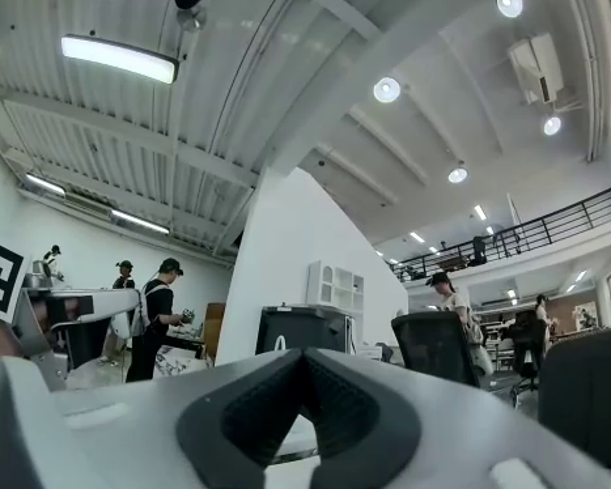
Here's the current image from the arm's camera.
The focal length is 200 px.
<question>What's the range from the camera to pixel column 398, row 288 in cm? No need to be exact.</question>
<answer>415</answer>
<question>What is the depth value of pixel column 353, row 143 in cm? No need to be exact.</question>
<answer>523</answer>
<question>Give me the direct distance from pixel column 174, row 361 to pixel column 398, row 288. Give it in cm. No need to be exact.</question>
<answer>426</answer>
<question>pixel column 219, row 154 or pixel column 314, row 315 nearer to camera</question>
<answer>pixel column 314, row 315</answer>
